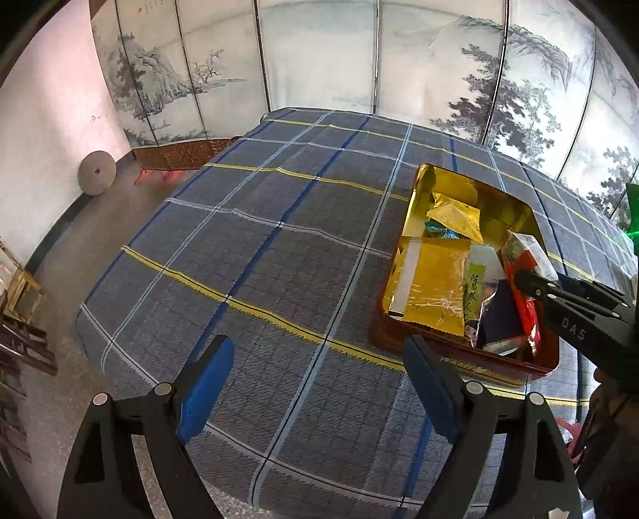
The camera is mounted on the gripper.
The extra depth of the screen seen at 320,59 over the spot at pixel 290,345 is 549 mm.
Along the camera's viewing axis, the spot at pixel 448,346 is 151 mm out.
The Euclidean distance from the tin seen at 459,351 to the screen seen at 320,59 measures 1125 mm.
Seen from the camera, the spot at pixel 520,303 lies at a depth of 160 mm.
